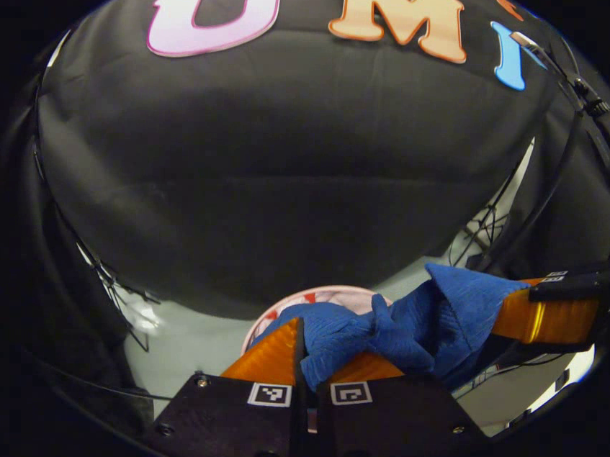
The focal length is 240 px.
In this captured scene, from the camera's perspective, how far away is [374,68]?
1.083 feet

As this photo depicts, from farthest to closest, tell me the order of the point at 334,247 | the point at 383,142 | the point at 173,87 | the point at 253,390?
1. the point at 334,247
2. the point at 383,142
3. the point at 173,87
4. the point at 253,390

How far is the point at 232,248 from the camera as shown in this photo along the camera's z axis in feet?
1.94

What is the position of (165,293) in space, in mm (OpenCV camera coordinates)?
(-515, 273, 706)

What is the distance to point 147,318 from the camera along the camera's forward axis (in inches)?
32.34

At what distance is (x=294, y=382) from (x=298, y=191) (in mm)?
457

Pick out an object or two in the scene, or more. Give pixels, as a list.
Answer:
- blue ribbed garment [395,324]

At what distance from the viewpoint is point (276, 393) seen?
0.07 metres

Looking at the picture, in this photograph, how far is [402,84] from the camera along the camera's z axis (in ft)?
1.15

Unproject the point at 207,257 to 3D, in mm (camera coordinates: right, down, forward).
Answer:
(-274, 92, 598)

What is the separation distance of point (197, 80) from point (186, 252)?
1.601 ft

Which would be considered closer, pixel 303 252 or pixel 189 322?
pixel 303 252

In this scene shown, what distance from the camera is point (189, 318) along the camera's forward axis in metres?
0.87

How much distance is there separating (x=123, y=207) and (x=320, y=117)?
0.52 metres

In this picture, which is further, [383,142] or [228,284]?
[228,284]

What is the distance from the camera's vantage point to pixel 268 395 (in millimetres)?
64

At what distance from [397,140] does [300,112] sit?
21.2cm

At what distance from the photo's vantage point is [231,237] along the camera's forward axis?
1.852 ft
